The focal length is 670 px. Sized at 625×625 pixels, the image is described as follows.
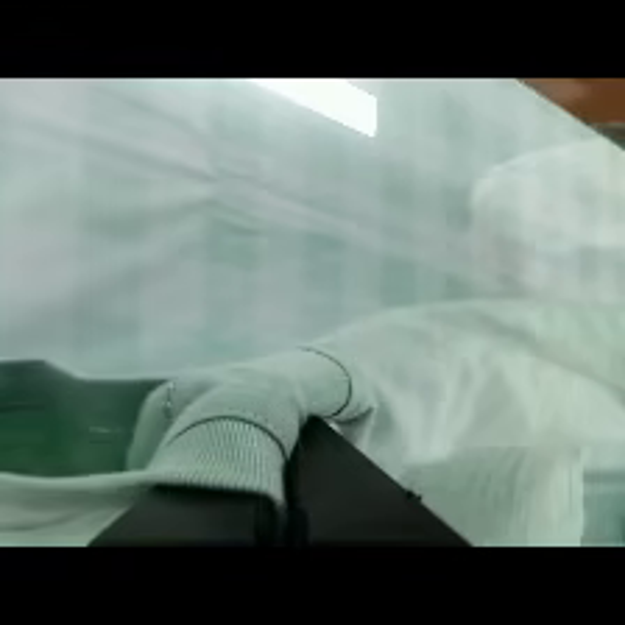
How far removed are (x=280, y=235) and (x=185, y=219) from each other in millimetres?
70

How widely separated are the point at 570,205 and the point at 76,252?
52.9 centimetres

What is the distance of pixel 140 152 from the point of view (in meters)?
0.375

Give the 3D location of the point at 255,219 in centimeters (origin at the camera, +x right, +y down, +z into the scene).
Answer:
(-2.3, -6.5, 42.0)

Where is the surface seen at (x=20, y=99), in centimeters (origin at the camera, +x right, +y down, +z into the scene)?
(-13.6, -11.3, 33.7)

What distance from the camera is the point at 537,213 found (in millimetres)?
641

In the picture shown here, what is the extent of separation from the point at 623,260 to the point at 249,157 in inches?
20.27

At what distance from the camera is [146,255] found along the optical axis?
367 mm

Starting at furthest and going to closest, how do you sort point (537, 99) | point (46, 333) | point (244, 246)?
point (537, 99)
point (244, 246)
point (46, 333)

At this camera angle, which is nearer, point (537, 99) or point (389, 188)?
point (389, 188)

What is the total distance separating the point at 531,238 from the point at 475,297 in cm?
11.3

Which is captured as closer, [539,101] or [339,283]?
[339,283]

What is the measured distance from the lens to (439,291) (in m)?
0.532

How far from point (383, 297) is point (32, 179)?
0.838 feet

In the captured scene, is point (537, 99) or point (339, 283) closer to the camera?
point (339, 283)

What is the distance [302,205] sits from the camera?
1.468ft

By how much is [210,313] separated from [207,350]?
0.070ft

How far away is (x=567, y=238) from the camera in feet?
2.207

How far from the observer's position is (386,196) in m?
0.504

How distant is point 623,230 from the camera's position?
75.9 cm

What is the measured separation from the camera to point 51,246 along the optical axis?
0.332m

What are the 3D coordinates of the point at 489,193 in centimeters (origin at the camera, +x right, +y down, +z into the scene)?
(17.5, -11.5, 59.3)

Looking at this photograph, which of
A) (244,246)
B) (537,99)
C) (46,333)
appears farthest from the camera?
(537,99)
